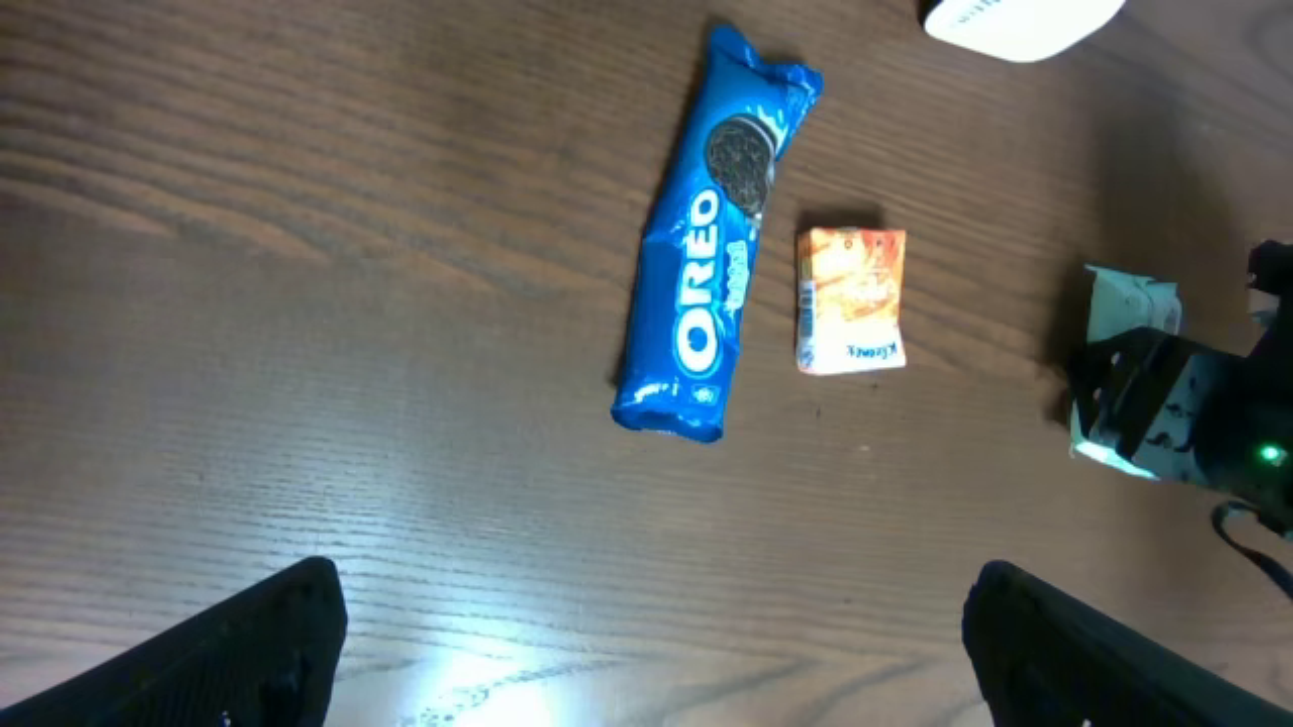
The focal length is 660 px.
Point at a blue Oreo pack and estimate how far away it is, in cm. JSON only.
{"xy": [756, 99], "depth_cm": 30.9}
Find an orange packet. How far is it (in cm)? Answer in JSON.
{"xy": [851, 259], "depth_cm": 33.1}
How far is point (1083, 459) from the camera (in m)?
0.42
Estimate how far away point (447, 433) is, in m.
0.31
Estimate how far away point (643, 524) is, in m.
0.34
